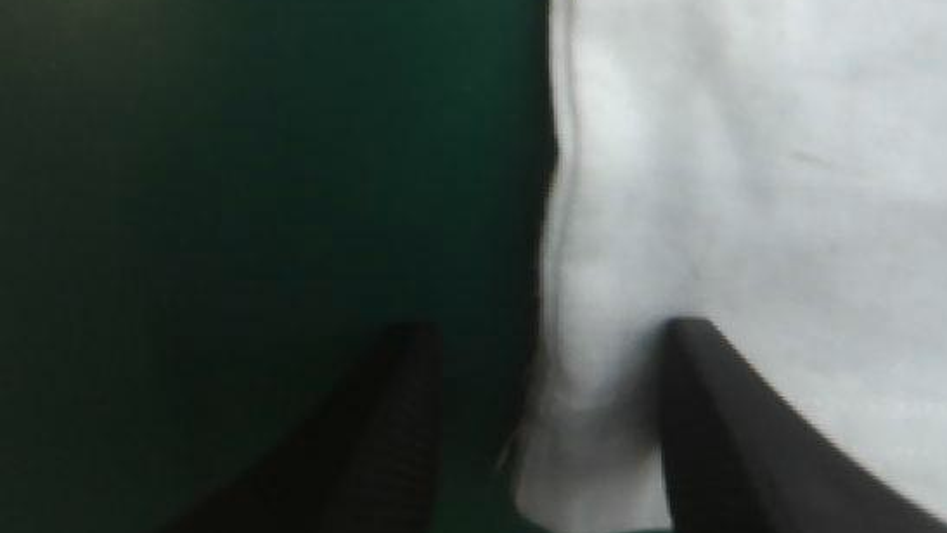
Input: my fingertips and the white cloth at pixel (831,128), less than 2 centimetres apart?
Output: no
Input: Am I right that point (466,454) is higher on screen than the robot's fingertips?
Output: no
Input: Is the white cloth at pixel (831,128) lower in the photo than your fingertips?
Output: no
